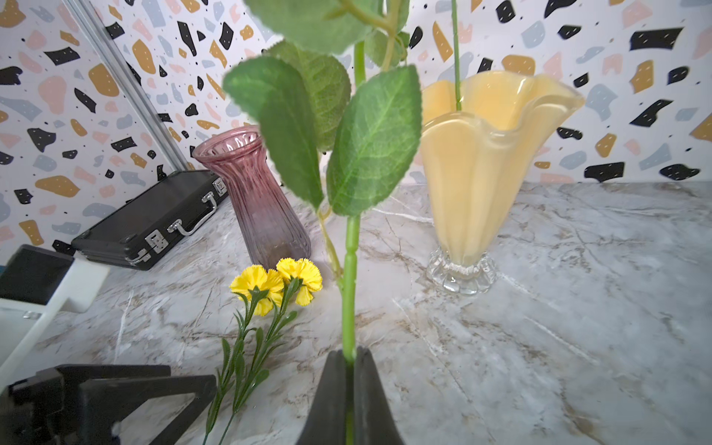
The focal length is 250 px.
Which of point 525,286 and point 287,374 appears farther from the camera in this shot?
point 525,286

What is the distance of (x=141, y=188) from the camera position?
67.7 cm

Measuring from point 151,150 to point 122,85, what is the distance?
151 mm

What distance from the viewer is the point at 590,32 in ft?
1.196

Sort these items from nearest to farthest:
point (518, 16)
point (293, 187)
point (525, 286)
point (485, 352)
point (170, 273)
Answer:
point (293, 187), point (485, 352), point (525, 286), point (518, 16), point (170, 273)

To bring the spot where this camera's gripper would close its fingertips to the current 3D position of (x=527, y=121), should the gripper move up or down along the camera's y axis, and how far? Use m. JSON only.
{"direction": "up", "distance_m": 0.120}

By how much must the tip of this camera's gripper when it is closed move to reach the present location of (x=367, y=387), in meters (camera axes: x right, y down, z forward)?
(0.004, -0.005, -0.022)

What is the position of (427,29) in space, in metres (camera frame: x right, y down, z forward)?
(0.130, -0.300, 0.420)

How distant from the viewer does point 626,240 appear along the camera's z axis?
34.9cm

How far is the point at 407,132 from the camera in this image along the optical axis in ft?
0.217

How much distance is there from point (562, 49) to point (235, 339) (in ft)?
2.081

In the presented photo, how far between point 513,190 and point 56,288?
36.6cm

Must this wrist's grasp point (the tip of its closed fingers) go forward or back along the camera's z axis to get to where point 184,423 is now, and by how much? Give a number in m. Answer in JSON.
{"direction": "forward", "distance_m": 0.071}

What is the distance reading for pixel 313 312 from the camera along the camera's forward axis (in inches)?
14.24

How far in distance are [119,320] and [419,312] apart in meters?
0.495

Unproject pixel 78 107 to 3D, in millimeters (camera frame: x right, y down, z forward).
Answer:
(-612, -238, 560)

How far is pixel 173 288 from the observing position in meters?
0.459

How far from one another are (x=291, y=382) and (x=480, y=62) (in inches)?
21.03

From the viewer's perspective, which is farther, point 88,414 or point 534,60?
point 534,60

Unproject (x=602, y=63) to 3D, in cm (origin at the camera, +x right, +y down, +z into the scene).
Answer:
(38.2, -22.3, 37.9)

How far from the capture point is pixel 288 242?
39.2 cm

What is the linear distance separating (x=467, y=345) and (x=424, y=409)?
83mm

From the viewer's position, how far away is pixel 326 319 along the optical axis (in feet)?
1.147

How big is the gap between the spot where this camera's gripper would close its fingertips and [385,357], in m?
0.228

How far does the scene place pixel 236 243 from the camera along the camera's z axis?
0.521 metres

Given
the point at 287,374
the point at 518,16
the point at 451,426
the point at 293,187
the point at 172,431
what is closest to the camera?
the point at 293,187

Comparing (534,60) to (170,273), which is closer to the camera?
(534,60)
